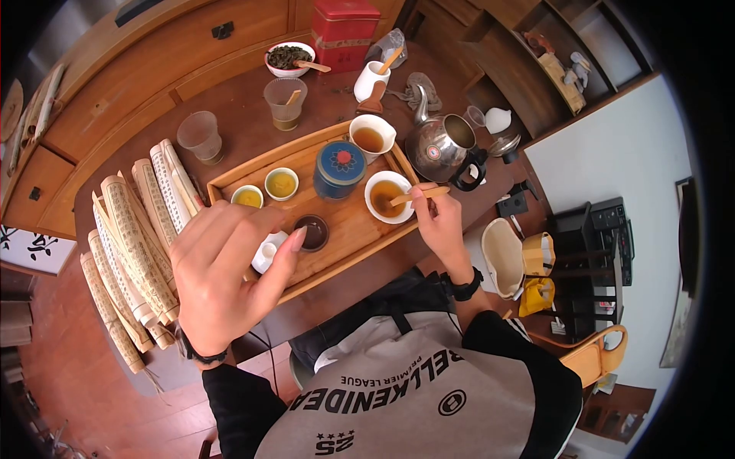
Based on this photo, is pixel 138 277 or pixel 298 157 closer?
pixel 138 277

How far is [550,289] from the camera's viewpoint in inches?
43.26

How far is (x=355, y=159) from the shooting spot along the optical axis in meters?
0.34

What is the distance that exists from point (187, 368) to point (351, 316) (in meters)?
0.39

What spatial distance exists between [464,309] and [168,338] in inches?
22.13

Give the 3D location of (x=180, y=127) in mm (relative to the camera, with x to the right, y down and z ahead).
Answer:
(-280, -196, 310)

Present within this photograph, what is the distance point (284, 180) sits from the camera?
41.0 cm

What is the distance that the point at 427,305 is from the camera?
0.52m

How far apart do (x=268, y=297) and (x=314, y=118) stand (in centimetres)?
43.3

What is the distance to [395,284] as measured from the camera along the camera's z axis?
515mm

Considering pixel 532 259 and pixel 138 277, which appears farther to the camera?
pixel 532 259

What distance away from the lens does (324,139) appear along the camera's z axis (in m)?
0.42

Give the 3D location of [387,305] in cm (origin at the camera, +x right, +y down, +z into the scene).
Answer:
(10.5, 14.7, 49.3)

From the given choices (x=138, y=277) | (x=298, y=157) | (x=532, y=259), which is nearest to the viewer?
(x=138, y=277)

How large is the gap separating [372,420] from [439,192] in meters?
0.33

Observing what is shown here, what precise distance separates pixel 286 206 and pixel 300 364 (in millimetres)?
397

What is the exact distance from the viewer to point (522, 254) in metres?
0.93

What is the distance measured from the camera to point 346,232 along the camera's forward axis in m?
0.43

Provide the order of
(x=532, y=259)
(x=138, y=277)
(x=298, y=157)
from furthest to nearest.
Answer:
(x=532, y=259)
(x=298, y=157)
(x=138, y=277)

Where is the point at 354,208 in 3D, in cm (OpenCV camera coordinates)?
(2.7, -5.6, 44.3)

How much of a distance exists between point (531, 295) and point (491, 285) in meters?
0.54

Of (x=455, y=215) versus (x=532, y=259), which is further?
(x=532, y=259)

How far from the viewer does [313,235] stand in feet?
1.32
